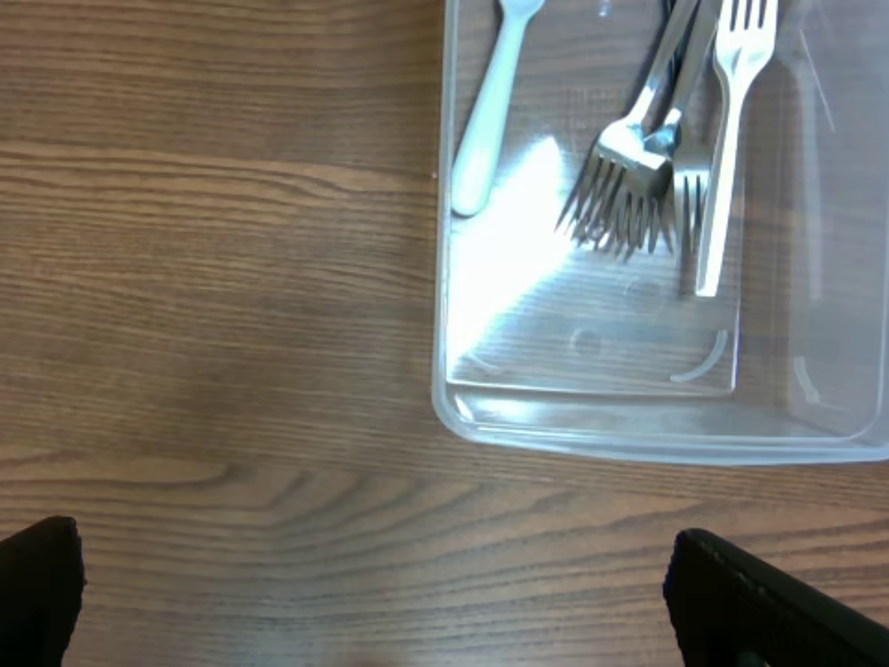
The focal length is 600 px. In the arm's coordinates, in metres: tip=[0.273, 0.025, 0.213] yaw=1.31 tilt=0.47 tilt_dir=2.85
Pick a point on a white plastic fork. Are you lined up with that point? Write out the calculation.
White plastic fork: pixel (743, 43)
Going straight down, the gripper lands at: (370, 407)
Gap right in the picture ≈ 0.190 m
Gap up in the picture ≈ 0.188 m
Picture right, in the arm's axes = (cos(yaw), sin(yaw)) = (cos(1.31), sin(1.31)) = (0.258, 0.966)
Picture up, in the arm's axes = (-sin(yaw), cos(yaw)) = (-0.966, 0.258)
Move = gap right × picture right + gap up × picture up = 0.190 × (0.258, 0.966) + 0.188 × (-0.966, 0.258) = (-0.133, 0.232) m
Target = tip + move = (0.273, 0.025) + (-0.133, 0.232) = (0.140, 0.257) m
Length of the move = √((-0.133)² + 0.232²) = 0.267 m
Lined up (within 0.02 m)? 0.267 ≥ 0.02, so no
